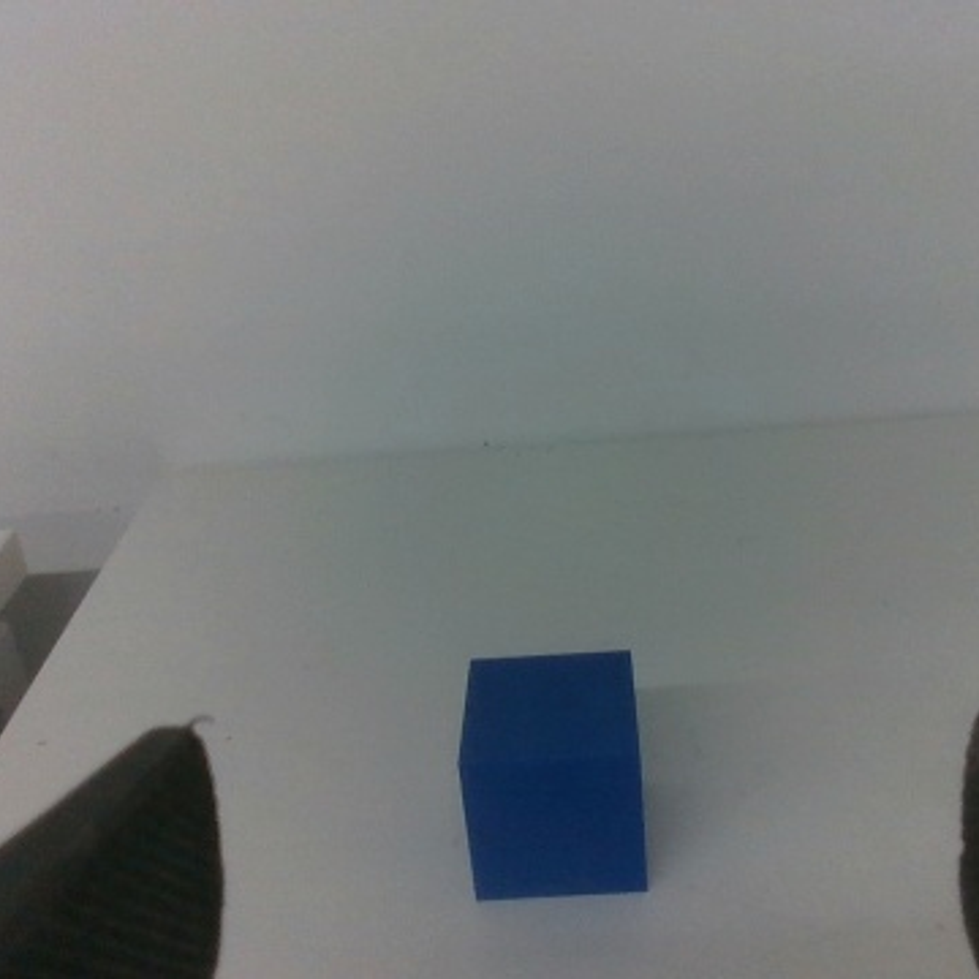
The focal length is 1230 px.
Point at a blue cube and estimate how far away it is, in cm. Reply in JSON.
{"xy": [556, 776], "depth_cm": 33.7}
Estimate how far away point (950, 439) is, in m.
0.61
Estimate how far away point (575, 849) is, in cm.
34.9
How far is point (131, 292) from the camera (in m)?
0.60
